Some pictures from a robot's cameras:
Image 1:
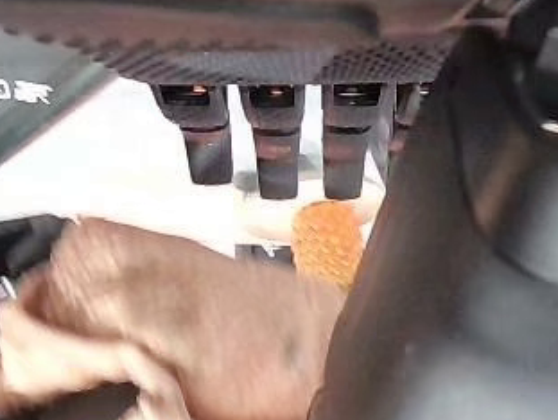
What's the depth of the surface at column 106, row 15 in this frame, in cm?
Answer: 6.1
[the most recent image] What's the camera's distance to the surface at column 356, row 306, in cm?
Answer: 7.5
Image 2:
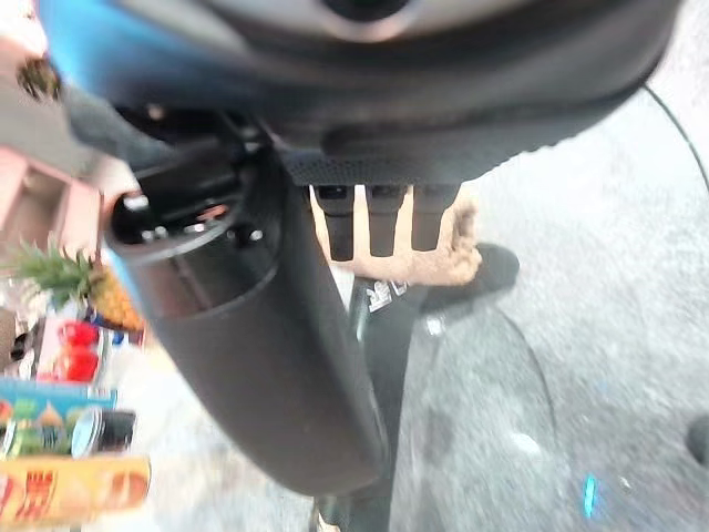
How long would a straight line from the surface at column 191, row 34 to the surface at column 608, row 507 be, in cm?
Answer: 61.3
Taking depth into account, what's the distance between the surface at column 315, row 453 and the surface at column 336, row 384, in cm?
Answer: 2.1
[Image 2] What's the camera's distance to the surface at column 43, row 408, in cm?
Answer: 52.7
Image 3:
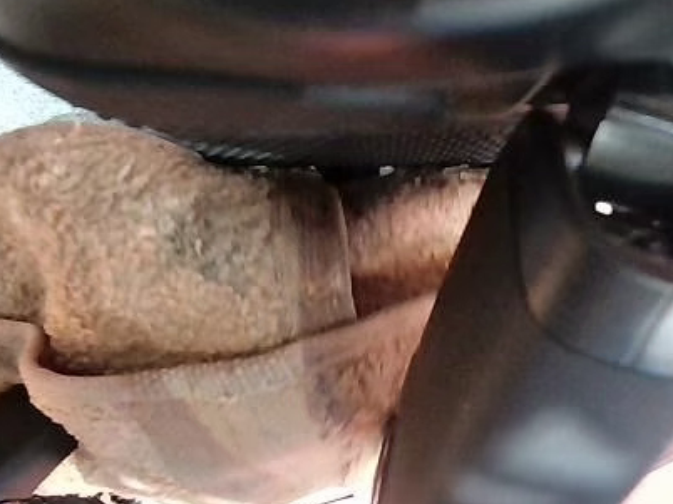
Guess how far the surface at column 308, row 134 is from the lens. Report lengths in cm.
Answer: 6.5
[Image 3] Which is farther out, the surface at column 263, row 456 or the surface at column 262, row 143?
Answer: surface at column 263, row 456
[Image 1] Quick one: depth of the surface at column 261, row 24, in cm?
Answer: 6.1
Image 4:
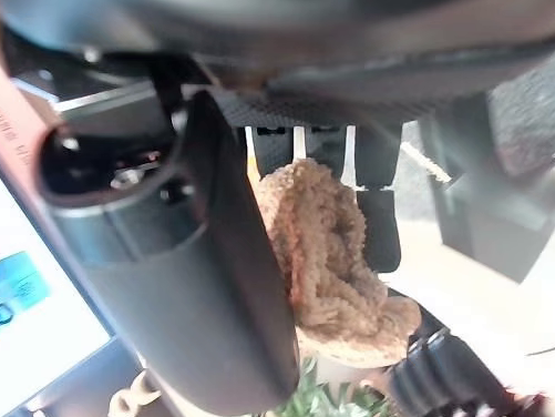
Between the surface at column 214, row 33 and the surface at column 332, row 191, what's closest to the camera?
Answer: surface at column 214, row 33
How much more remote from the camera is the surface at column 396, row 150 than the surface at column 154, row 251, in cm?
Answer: 6.2
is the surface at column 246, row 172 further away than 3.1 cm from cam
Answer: Yes.
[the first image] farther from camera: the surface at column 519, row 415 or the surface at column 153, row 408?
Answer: surface at column 153, row 408
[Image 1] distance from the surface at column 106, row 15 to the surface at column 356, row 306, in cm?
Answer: 4.7
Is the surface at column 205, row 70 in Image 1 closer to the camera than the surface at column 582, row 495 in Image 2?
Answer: Yes.
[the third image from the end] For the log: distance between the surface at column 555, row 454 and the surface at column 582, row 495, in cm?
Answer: 5.4
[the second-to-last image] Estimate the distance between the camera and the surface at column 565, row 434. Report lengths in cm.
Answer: 5.6
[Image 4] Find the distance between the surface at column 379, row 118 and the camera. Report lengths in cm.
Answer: 7.6
